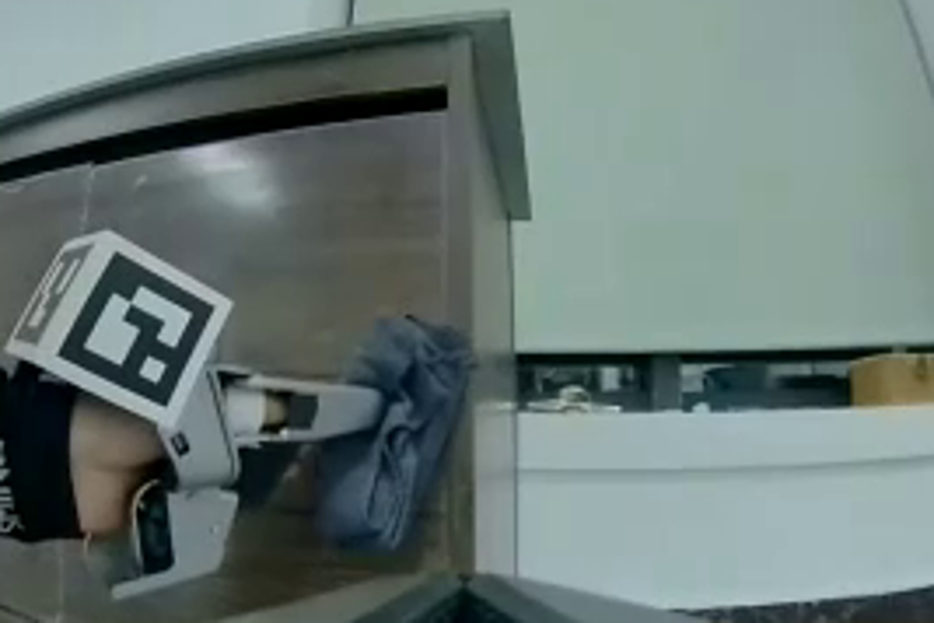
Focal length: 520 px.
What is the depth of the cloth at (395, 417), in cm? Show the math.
Actual size ~ 14.4 cm
Endpoints: (352, 548), (427, 323)
Size in the image = sqrt((427 - 352)**2 + (548 - 323)**2) = 237 px
Depth = focal length * actual size / size in the image = 520 * 14.4 / 237 = 31.6 cm
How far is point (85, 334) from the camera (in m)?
0.184
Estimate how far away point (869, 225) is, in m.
1.005
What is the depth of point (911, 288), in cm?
96.9
